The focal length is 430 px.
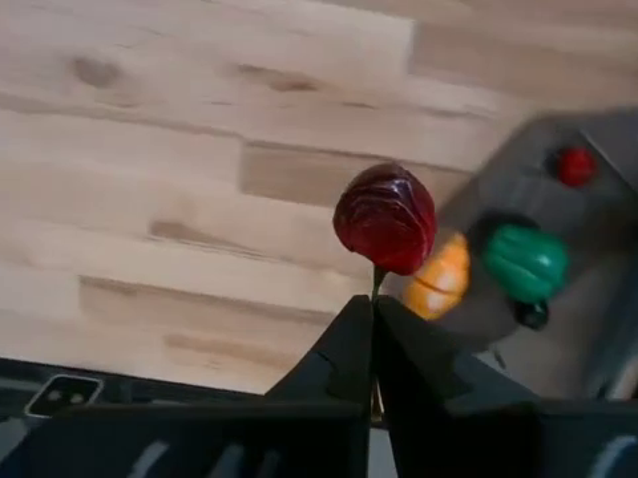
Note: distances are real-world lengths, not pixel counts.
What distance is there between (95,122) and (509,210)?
30.1 centimetres

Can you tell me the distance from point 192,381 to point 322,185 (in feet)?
0.697

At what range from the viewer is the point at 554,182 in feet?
0.989

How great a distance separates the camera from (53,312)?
1.190 ft

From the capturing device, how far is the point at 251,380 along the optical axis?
380 mm

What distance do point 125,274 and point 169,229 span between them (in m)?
0.056

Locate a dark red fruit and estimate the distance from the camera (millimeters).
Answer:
[384, 217], 106 millimeters

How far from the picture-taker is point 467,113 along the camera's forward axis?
288mm

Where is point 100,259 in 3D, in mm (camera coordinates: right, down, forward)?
(-170, 16, 342)

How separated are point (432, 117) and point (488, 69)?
46 mm

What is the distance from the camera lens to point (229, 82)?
289 millimetres

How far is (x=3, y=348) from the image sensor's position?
378 millimetres

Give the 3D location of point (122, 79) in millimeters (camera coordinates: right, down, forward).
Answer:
(-130, -106, 291)

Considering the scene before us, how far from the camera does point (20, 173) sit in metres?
0.319

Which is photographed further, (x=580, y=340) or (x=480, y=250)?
(x=580, y=340)

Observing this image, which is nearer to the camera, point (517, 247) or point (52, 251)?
point (517, 247)

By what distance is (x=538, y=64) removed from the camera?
0.900 feet

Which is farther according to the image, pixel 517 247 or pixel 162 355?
pixel 162 355
